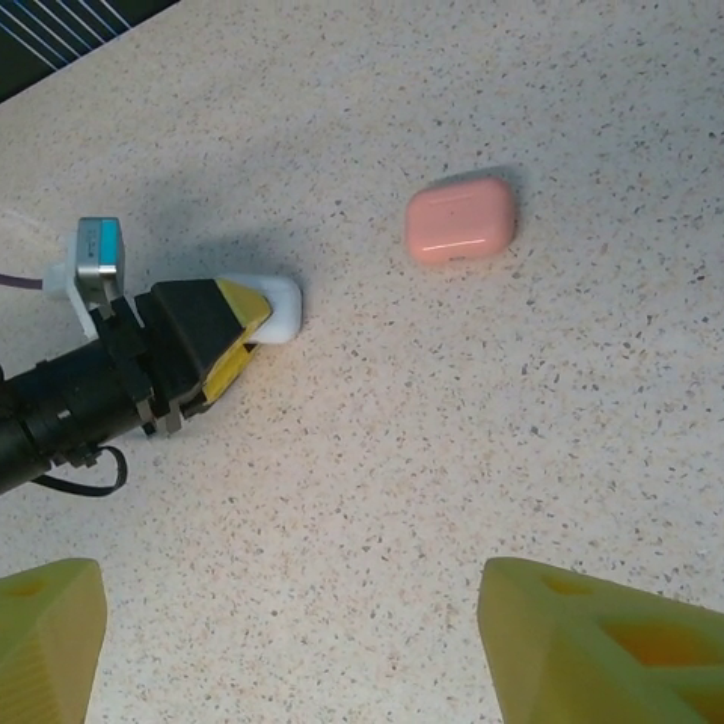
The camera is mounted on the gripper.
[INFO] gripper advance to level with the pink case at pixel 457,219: 10.1 inches.
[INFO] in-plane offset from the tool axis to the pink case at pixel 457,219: 3.7 inches to the right; 0.1 inches up.
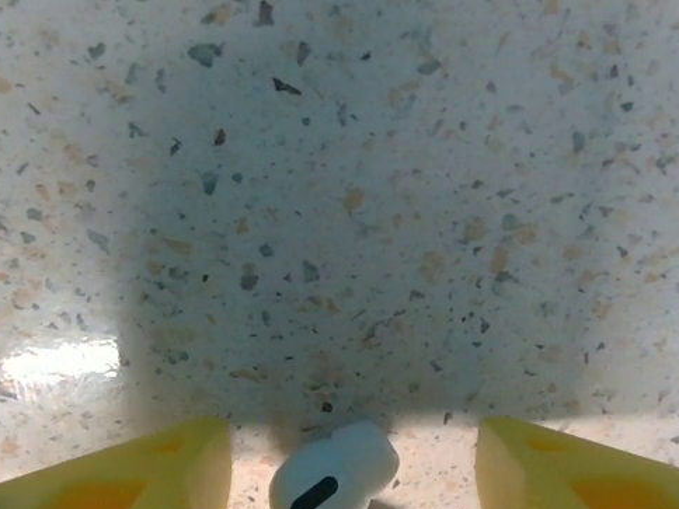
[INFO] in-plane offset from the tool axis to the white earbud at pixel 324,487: 0.2 inches to the left; 0.2 inches down.
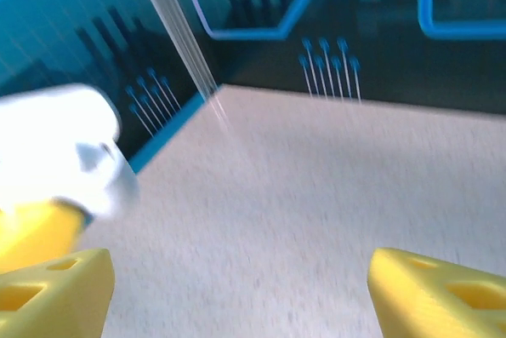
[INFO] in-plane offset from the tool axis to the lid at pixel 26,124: 3.3 inches to the left; 0.8 inches up.
